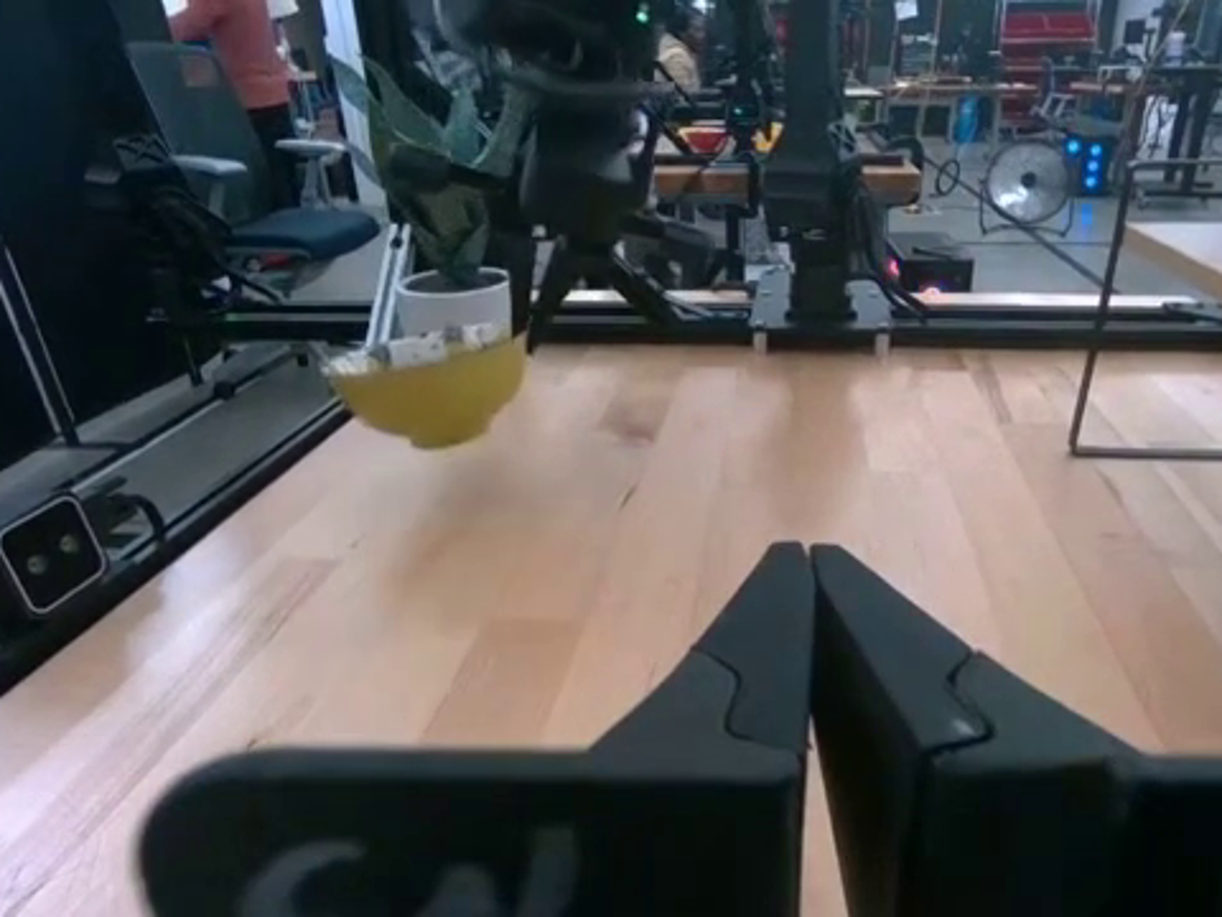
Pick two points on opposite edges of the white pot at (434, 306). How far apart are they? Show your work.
Actual size ≈ 9.1 cm
Opposite edges: (395, 307), (509, 293)
Apparent size = √((509 - 395)² + (307 - 293)²) = 115 px
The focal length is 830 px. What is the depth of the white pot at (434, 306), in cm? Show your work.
Distance = focal length · actual size / apparent size = 830 · 9.1 / 115 = 65.7 cm
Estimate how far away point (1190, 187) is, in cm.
482.1
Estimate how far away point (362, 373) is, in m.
0.458
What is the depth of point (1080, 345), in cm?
74.4
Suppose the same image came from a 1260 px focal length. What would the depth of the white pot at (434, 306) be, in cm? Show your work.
Distance = focal length · actual size / apparent size = 1260 · 9.1 / 115 = 99.7 cm
